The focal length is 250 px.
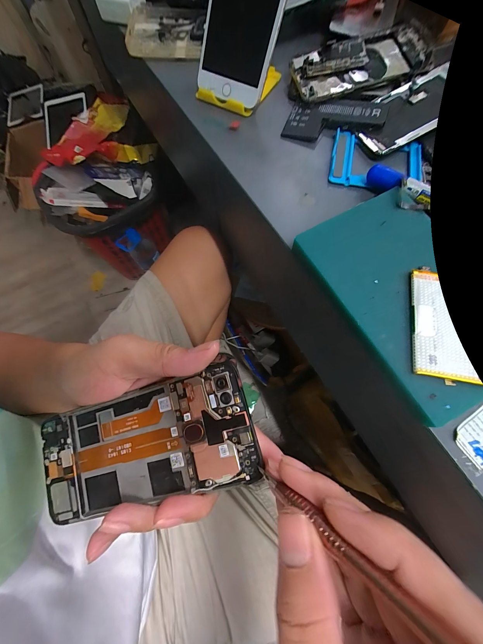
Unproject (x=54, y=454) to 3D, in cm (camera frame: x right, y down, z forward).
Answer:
(-13.2, 9.3, 17.6)

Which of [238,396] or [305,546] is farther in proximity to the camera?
[238,396]

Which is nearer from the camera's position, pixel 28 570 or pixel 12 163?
pixel 28 570

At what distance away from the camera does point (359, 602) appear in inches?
4.25

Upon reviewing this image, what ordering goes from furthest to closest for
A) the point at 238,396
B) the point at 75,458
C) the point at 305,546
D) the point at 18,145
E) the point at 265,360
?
the point at 18,145
the point at 265,360
the point at 75,458
the point at 238,396
the point at 305,546

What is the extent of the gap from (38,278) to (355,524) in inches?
52.48

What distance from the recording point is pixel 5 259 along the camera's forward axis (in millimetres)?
1090

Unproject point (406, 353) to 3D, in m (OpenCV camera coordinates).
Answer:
(0.111, 0.021, 0.170)

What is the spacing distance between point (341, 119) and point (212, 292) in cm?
27.6

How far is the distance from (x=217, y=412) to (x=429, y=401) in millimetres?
136

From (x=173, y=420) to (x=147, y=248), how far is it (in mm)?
781

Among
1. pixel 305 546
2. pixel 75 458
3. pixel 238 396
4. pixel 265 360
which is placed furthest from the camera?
pixel 265 360

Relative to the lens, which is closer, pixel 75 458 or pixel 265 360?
pixel 75 458

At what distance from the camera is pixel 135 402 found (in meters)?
0.171

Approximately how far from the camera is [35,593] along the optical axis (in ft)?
0.619

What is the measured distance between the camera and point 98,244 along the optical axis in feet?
2.544

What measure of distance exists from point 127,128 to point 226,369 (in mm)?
833

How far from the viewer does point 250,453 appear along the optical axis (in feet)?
0.476

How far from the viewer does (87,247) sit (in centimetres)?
105.2

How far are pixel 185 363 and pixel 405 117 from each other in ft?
1.032

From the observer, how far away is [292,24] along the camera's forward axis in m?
0.302

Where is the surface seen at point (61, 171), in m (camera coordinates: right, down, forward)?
(-0.509, -0.426, 0.711)

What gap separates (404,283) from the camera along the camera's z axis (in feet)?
0.614
